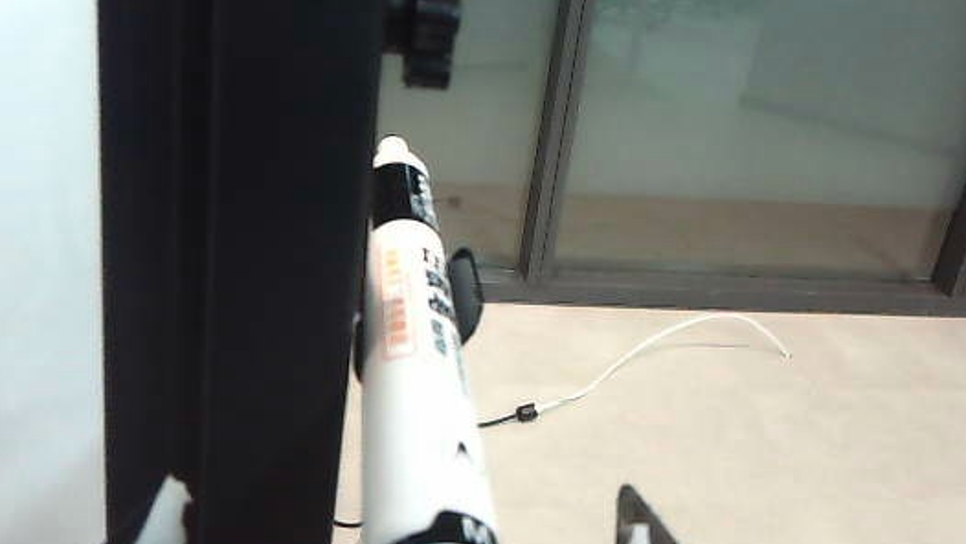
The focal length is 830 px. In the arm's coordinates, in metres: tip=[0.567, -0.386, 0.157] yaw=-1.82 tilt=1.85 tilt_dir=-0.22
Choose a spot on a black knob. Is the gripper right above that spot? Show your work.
Black knob: at (428, 10)
Spot straight below the gripper: (402, 497)
Error right in the picture ~ -0.006 m, ignoring height (the point only appears right of the landing spot because of the viewpoint)
Error up in the picture ~ 0.031 m
Picture right, in the arm's axes = (cos(yaw), sin(yaw)) = (cos(-1.82), sin(-1.82)) = (-0.247, -0.969)
Picture up, in the arm's axes = (-sin(yaw), cos(yaw)) = (0.969, -0.247)
Move = error right * picture right + error up * picture up = -0.006 * (-0.247, -0.969) + 0.031 * (0.969, -0.247) = (0.032, -0.002) m
Goal = tip + move = (0.567, -0.386) + (0.032, -0.002) = (0.599, -0.388) m
Distance to move = sqrt(0.032**2 + (-0.002)**2) = 0.032 m
Lined up (within 0.02 m)? 0.032 >= 0.02, so no
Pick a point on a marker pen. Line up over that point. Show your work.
Marker pen: at (419, 361)
Spot straight below the gripper: (402, 497)
Error right in the picture ~ -0.001 m
Error up in the picture ~ 0.019 m
Picture right, in the arm's axes = (cos(yaw), sin(yaw)) = (cos(-1.82), sin(-1.82)) = (-0.247, -0.969)
Picture up, in the arm's axes = (-sin(yaw), cos(yaw)) = (0.969, -0.247)
Move = error right * picture right + error up * picture up = -0.001 * (-0.247, -0.969) + 0.019 * (0.969, -0.247) = (0.019, -0.004) m
Goal = tip + move = (0.567, -0.386) + (0.019, -0.004) = (0.586, -0.390) m
Distance to move = sqrt(0.019**2 + (-0.004)**2) = 0.019 m
Lined up before moving (within 0.02 m)? 0.019 < 0.02, so yes
